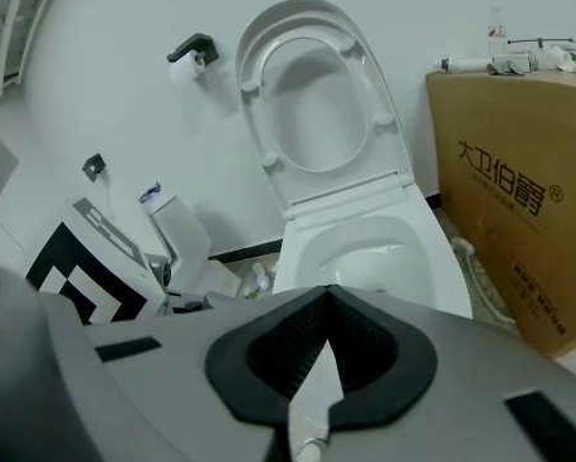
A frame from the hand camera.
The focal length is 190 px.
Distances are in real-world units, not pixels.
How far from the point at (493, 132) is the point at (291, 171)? It's about 53.3 cm.
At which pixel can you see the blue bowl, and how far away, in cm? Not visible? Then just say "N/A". N/A
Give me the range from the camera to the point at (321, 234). The camera is 48.6 cm from the point at (321, 234).
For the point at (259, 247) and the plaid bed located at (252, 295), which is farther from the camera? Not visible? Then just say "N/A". N/A
